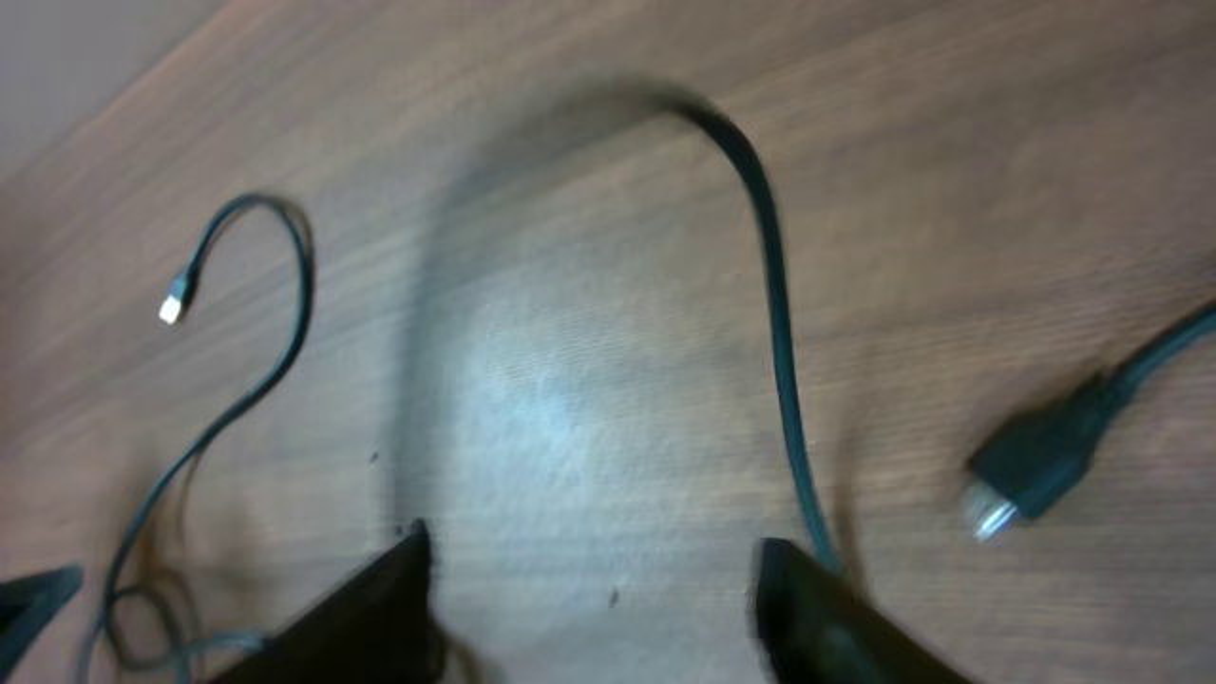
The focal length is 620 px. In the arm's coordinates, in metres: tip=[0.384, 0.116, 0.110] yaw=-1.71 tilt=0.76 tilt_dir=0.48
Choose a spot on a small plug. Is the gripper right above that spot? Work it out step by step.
Small plug: at (1032, 462)
Where the gripper would land: (782, 504)
Error right in the picture ≈ 0.069 m
Error up in the picture ≈ 0.014 m
Picture right, in the arm's axes = (cos(yaw), sin(yaw)) = (cos(-1.71), sin(-1.71)) = (-0.139, -0.990)
Picture up, in the arm's axes = (-sin(yaw), cos(yaw)) = (0.990, -0.139)
Move = error right × picture right + error up × picture up = 0.069 × (-0.139, -0.990) + 0.014 × (0.990, -0.139) = (0.004, -0.070) m
New position = tip + move = (0.384, 0.116) + (0.004, -0.070) = (0.388, 0.046) m
Distance to move = √(0.004² + (-0.070)²) = 0.070 m
Lined up (within 0.02 m)? 0.070 ≥ 0.02, so no
